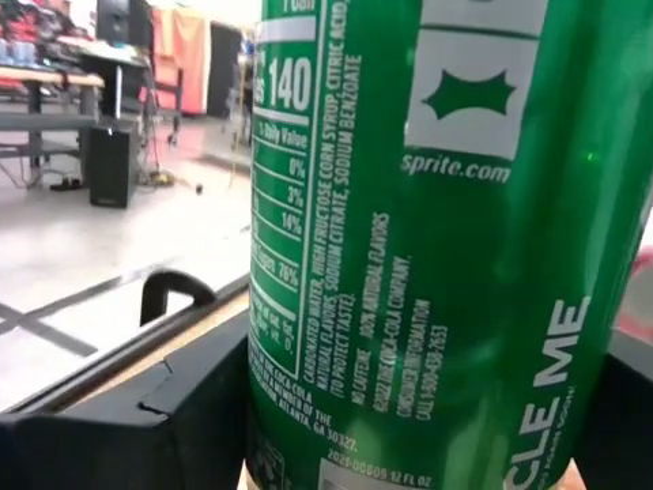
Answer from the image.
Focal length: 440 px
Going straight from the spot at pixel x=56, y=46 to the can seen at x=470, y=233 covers 4.1 metres.
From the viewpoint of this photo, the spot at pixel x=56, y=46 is 3.4 metres away.
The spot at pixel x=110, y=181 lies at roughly 3.3 metres from the camera.
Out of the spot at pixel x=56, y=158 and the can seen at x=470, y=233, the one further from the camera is the spot at pixel x=56, y=158.
